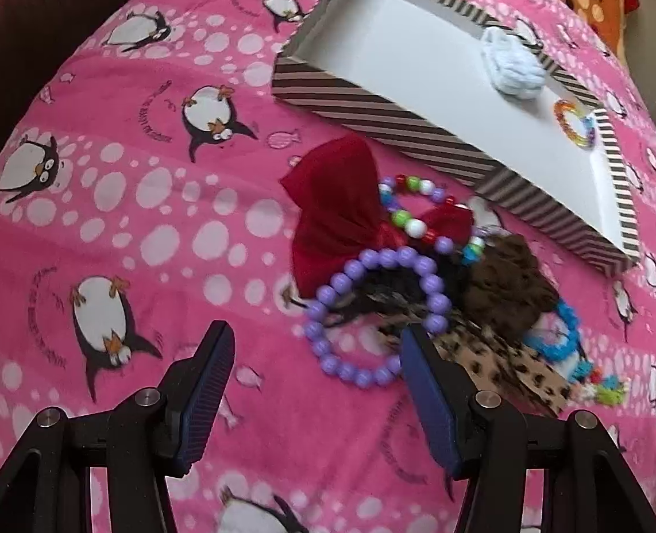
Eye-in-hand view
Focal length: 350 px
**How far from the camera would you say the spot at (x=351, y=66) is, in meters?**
0.232 m

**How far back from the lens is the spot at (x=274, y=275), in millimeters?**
173 mm

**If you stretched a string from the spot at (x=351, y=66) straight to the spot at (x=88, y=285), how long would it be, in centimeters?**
22.6 cm

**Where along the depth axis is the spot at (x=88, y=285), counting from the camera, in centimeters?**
14.4 cm

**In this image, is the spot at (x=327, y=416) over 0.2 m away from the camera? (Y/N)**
N

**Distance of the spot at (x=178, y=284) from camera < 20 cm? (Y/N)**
Y

